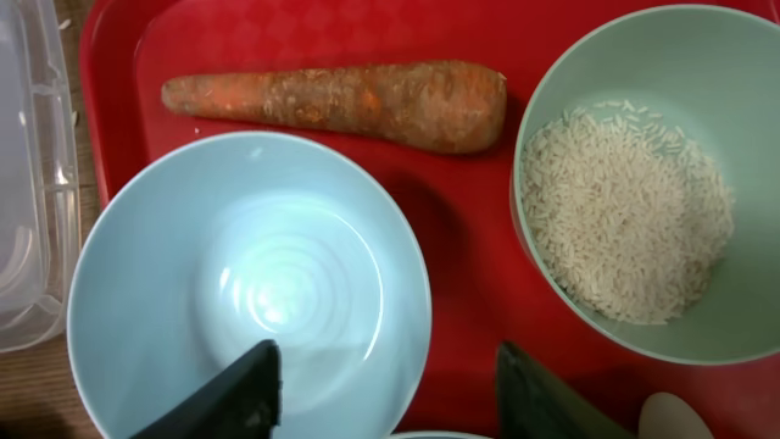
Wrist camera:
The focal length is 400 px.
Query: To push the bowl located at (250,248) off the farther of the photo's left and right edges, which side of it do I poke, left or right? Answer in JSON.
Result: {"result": "left"}
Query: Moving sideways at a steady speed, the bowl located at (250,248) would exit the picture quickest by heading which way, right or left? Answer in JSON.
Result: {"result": "left"}
